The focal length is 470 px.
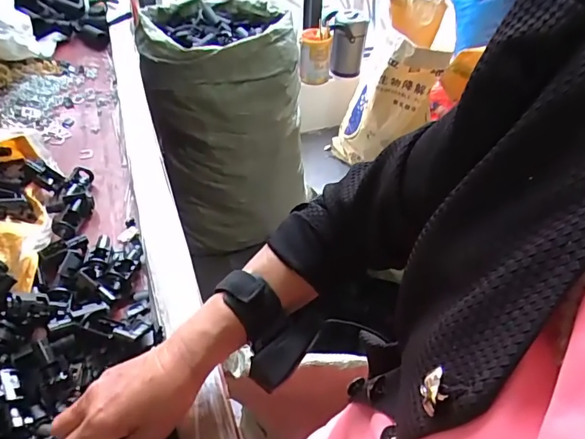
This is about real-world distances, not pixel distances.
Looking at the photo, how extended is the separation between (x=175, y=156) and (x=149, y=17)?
32.6 cm

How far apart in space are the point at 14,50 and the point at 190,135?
0.411 metres

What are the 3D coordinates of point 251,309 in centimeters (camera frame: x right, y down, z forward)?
(-3.1, 6.8, 35.4)

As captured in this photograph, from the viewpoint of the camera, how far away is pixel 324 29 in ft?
5.490

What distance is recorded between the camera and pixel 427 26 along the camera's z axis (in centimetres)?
149.1

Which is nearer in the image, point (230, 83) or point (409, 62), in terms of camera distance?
point (230, 83)

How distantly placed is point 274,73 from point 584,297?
958mm

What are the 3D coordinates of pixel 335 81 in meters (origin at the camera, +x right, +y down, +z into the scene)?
(0.170, -0.545, 1.848)

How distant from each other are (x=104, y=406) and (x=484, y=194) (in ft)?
0.910

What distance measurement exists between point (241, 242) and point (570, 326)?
4.080 feet

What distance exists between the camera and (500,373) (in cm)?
17.5

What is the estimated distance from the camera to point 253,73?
1.027 metres

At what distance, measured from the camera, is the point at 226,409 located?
38.5 cm

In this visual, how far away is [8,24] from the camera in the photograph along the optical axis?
2.661 feet

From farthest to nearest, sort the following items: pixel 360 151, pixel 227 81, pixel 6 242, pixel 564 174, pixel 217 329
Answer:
1. pixel 360 151
2. pixel 227 81
3. pixel 6 242
4. pixel 217 329
5. pixel 564 174

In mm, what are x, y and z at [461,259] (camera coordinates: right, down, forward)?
(81, 19, 223)

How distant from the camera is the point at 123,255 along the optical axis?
0.530 m

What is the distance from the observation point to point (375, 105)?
4.833 ft

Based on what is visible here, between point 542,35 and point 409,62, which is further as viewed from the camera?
point 409,62

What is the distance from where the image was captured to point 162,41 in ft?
3.336

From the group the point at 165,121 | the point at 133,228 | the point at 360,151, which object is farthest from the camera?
the point at 360,151

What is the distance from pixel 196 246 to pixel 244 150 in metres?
0.376

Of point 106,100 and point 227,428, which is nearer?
point 227,428
